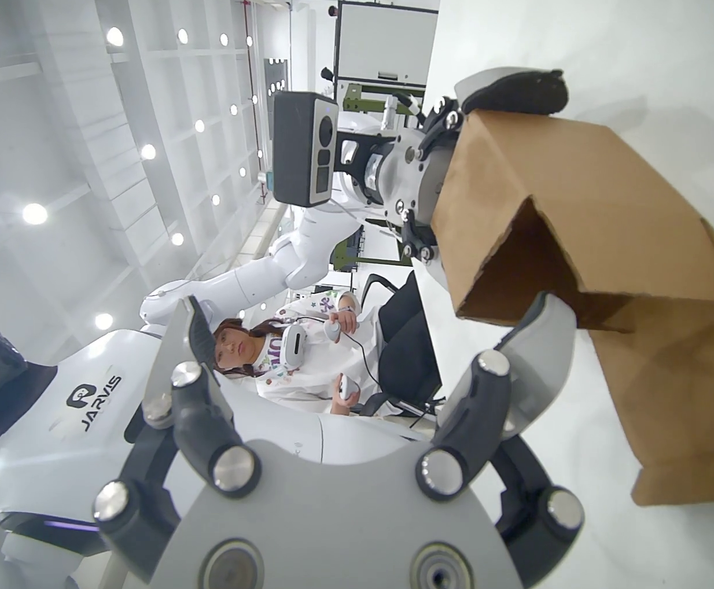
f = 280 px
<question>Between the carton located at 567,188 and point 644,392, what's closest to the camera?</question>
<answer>The carton located at 567,188.</answer>
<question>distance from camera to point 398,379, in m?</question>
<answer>0.863 m.</answer>
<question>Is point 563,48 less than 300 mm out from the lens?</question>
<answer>Yes.</answer>
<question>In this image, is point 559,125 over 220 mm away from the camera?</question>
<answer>No.</answer>
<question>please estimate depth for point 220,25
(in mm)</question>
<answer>4815 mm.</answer>
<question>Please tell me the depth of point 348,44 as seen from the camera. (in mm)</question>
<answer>1257 mm.</answer>
